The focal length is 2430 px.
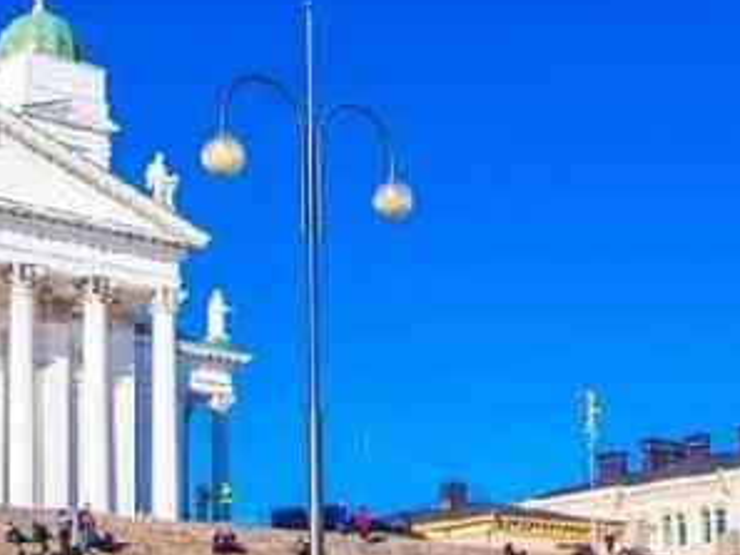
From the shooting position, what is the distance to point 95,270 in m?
70.2

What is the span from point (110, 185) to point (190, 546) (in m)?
16.2

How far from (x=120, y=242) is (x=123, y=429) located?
5741 mm

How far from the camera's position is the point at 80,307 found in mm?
71369

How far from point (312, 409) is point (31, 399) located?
39075 mm

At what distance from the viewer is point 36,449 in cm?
7035

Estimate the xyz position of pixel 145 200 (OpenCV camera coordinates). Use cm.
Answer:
(-659, -227, 7135)

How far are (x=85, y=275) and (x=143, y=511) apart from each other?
8487 mm

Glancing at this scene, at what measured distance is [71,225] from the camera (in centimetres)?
6942

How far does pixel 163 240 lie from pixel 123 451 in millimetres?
6415

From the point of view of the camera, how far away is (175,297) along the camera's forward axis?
72.2 meters

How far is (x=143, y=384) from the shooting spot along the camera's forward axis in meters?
77.8

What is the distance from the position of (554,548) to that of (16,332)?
16.4 meters

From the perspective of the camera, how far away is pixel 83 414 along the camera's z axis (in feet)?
232

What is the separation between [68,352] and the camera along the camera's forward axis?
72484mm

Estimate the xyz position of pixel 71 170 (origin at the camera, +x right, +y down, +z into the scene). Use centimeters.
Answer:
(-864, -310, 6994)

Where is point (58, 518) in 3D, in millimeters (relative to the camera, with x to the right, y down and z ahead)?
(-7414, 5776, 57713)

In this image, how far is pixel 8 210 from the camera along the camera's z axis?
6788 centimetres
